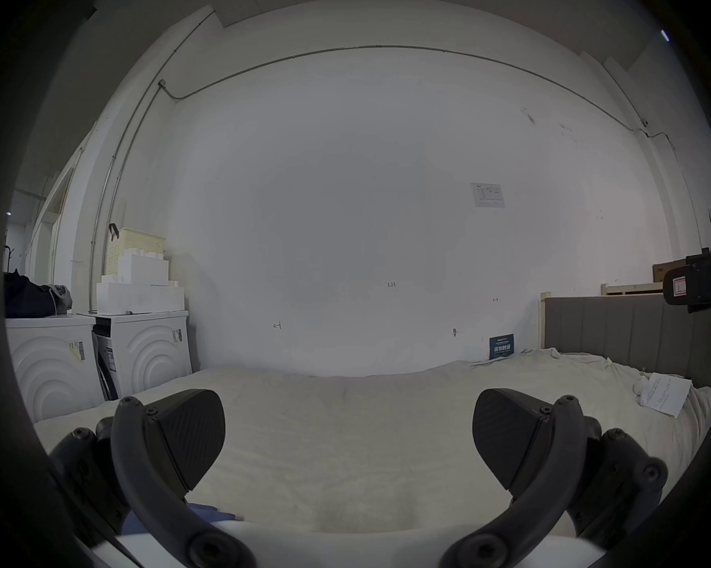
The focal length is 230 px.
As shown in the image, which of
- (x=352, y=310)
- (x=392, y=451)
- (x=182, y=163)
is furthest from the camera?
(x=182, y=163)

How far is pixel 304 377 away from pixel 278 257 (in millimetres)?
682

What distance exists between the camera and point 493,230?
1.18m

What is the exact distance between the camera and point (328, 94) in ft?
4.23

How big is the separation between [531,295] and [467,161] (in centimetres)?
94.8

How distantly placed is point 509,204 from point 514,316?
0.71 meters

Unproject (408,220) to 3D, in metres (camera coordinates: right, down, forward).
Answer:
(0.300, -0.353, 1.212)

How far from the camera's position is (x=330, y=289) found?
3.993 feet

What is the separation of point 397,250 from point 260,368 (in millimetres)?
1047

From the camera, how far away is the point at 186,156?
4.435ft

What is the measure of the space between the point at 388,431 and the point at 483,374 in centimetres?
59.1

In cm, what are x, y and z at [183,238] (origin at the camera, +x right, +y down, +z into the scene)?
(-124.8, -32.5, 130.6)

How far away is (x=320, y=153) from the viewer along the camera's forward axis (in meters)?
1.26

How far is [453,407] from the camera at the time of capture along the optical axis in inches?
25.40

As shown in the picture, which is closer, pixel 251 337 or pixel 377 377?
pixel 377 377

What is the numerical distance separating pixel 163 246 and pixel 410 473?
1766 millimetres

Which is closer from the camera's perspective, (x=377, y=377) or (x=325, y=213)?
(x=377, y=377)

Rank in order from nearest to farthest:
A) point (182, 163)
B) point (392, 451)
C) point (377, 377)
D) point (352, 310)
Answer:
point (392, 451) < point (377, 377) < point (352, 310) < point (182, 163)

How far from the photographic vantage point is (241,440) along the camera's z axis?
48.3cm

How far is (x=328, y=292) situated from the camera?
1.22 m

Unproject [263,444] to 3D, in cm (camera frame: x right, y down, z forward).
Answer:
(-24.7, 44.3, 48.1)

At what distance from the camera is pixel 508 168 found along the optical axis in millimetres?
1190

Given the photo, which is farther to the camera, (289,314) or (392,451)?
(289,314)
